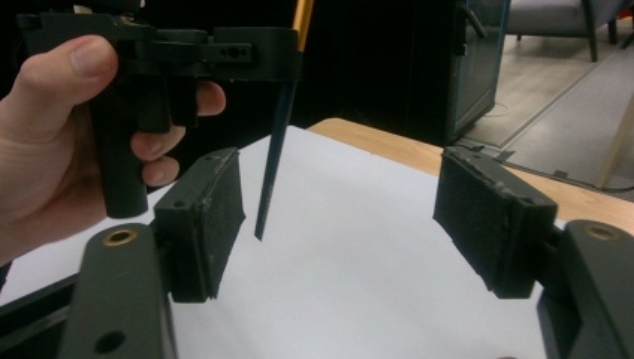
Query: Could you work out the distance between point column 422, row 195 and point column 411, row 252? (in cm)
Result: 9.5
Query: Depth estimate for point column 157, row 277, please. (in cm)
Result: 6.0
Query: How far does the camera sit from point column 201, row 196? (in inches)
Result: 3.1
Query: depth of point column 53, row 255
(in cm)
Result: 38.6
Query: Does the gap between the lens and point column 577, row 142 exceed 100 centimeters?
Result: Yes
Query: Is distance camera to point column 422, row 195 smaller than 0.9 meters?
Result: Yes
